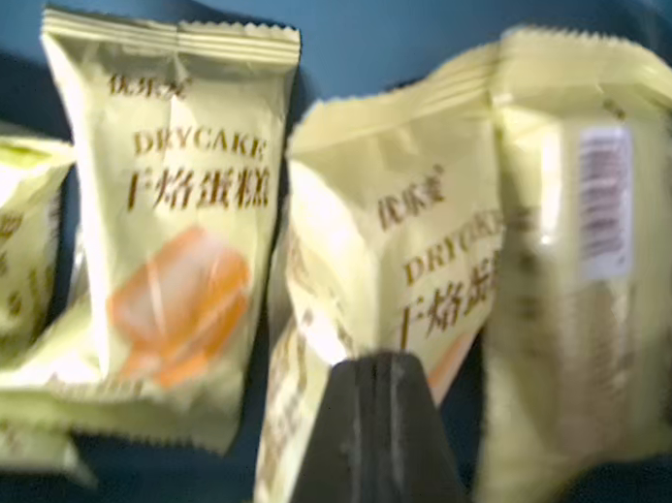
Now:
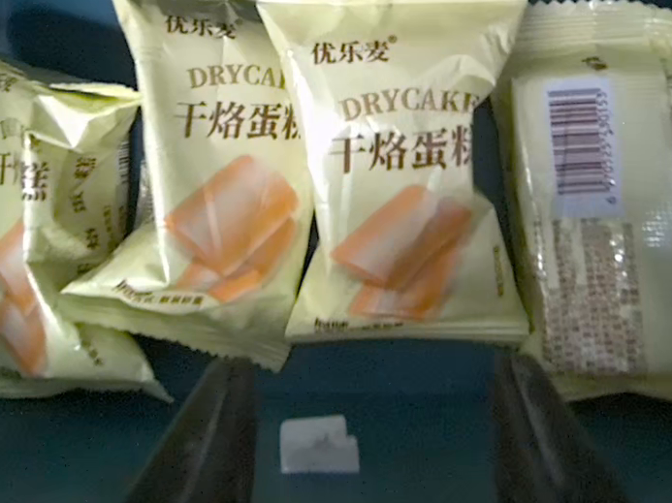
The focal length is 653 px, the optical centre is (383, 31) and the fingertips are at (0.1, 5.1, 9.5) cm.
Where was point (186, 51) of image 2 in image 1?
[131, 114]
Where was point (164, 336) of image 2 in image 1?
[100, 428]
